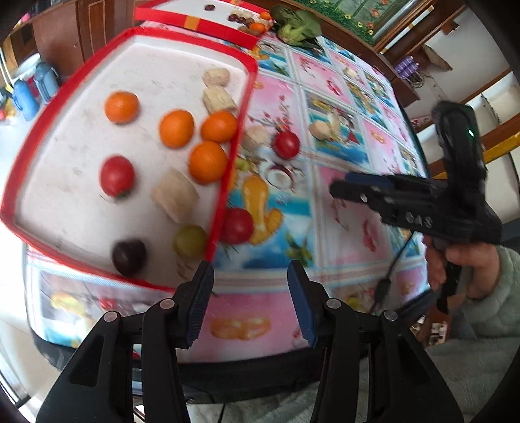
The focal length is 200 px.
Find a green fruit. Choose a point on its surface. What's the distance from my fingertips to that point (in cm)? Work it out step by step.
Where the fingertips would meet: at (249, 265), depth ≈ 13.1 cm
Green fruit: at (190, 240), depth ≈ 14.1 cm
Forward = object depth − fingertip depth = 14.1 − 13.1 = 1.0 cm
Right of the fingertips ≈ -4.3 cm
Down from the fingertips ≈ -1.5 cm
Distance = √(forward² + right² + down²) = √(1.0² + (-4.3)² + (-1.5)²) = 4.7 cm
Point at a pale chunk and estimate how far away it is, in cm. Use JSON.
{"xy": [255, 138], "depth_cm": 19.0}
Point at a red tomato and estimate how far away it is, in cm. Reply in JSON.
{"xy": [117, 175], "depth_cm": 12.2}
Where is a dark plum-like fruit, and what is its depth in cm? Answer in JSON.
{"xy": [128, 257], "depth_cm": 12.0}
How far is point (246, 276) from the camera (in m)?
0.17
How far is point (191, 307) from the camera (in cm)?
7.7
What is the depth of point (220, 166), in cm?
15.9
